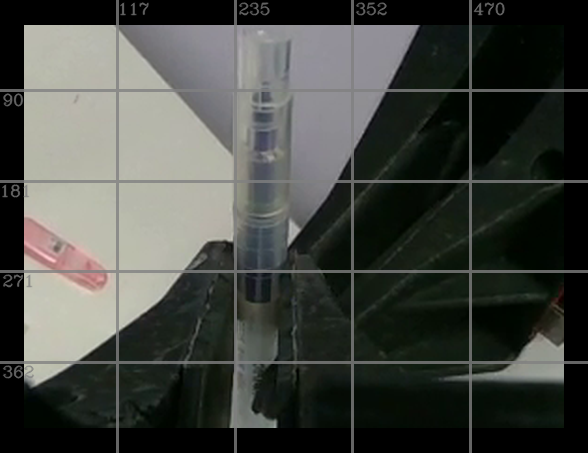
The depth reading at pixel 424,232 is 16.4 centimeters.
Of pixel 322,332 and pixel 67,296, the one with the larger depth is pixel 67,296.
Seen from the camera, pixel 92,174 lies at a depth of 66.9 centimeters.
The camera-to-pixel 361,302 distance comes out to 16.1 centimeters.
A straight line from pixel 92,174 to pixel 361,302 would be 55.0 centimeters long.
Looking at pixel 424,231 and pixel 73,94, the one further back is pixel 73,94.
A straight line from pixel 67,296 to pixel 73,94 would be 22.0 centimeters long.
